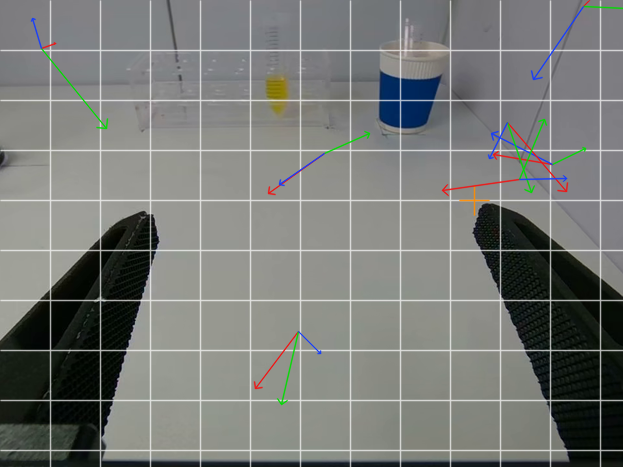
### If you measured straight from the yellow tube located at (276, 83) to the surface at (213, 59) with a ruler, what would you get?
19.5cm

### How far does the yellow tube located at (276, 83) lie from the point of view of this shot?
50.1cm

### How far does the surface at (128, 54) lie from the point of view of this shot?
62.4cm

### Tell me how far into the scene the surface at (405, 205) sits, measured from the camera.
39.1cm

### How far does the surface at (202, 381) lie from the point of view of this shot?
23.7cm

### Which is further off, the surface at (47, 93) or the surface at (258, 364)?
the surface at (47, 93)

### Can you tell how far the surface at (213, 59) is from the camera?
63.8cm

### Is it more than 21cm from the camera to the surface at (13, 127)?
yes

